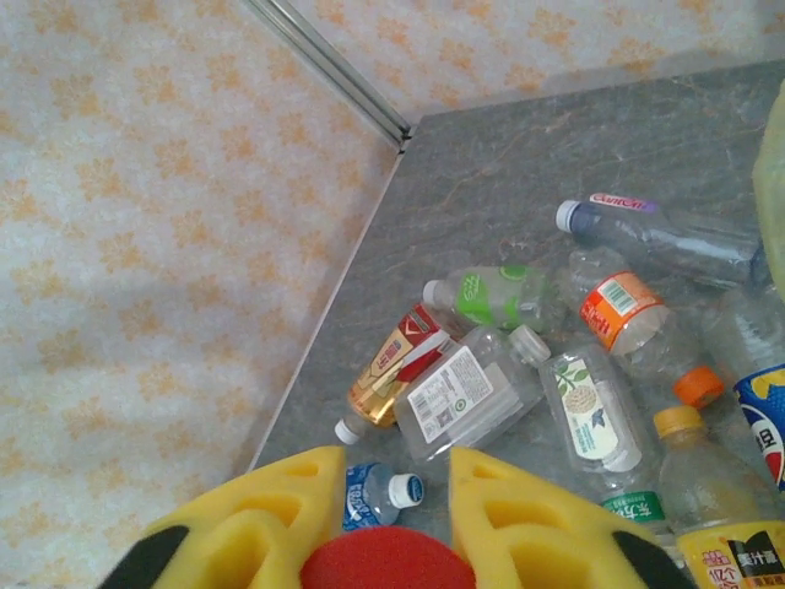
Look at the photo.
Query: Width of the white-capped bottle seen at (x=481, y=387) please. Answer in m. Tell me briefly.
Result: Best guess: 0.090 meters.
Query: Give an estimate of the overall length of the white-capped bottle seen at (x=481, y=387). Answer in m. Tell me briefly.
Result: It's 0.164 meters long.
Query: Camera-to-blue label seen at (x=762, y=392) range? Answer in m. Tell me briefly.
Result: The blue label seen at (x=762, y=392) sits about 0.300 meters away.
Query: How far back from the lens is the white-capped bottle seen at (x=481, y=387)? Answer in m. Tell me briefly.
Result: The depth is 0.445 meters.
